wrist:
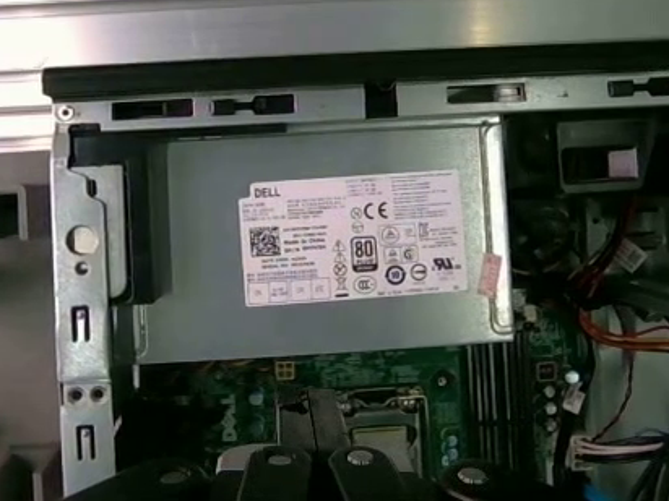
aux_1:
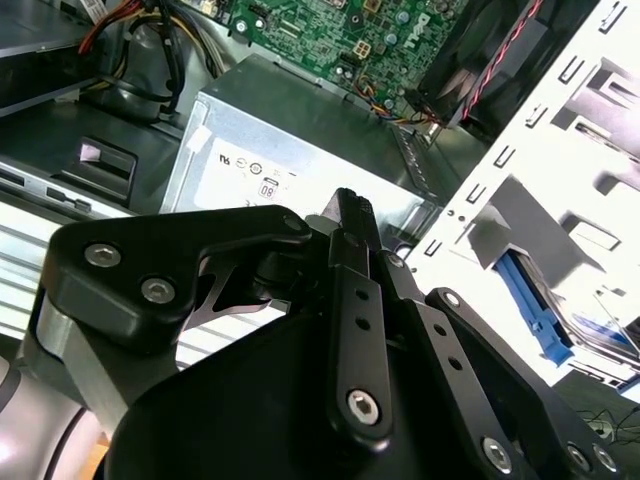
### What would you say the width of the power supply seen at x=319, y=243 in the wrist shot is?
From the image, the width of the power supply seen at x=319, y=243 in the wrist shot is estimated at 7.6 centimeters.

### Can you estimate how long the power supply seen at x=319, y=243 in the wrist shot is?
The actual length of the power supply seen at x=319, y=243 in the wrist shot is close to 11.8 centimeters.

